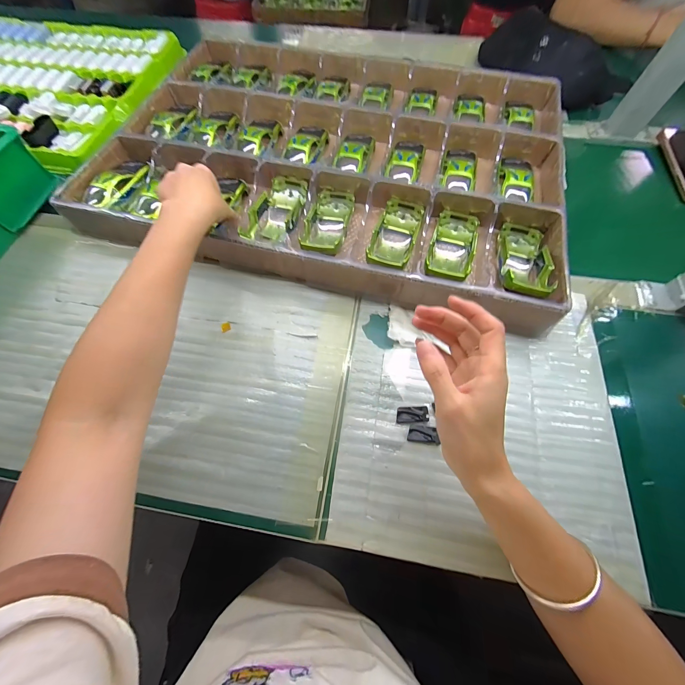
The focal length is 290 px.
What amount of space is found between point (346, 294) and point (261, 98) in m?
0.38

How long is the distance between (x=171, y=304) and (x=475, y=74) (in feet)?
2.02

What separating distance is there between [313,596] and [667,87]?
85.0cm

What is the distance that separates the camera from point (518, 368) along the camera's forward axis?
334 millimetres

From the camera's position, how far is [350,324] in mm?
360

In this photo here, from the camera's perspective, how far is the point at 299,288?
0.39 metres

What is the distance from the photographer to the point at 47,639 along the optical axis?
126 millimetres

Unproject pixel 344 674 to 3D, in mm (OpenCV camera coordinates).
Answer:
(2, 249, 221)

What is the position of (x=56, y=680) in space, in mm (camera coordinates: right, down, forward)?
(-120, 141, 123)

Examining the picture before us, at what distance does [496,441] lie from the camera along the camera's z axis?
8.02 inches

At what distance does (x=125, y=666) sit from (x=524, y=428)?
34.8 centimetres

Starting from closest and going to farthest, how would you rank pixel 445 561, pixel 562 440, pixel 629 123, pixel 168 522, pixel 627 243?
pixel 445 561 → pixel 562 440 → pixel 629 123 → pixel 627 243 → pixel 168 522

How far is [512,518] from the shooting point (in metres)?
0.20

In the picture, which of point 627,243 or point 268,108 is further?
point 627,243

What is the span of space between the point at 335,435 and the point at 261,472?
8.0cm

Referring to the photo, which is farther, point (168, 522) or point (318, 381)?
point (168, 522)

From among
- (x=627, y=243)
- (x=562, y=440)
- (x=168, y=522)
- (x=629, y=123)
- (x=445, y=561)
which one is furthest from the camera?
(x=168, y=522)

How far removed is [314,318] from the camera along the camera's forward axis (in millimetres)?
363

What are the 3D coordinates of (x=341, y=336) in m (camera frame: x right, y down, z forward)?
(-0.001, -0.007, 0.353)

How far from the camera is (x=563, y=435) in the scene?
0.978ft

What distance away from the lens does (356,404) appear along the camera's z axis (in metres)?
0.32

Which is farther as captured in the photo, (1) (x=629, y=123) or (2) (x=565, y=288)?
(1) (x=629, y=123)

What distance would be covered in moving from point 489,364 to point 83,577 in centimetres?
26.1
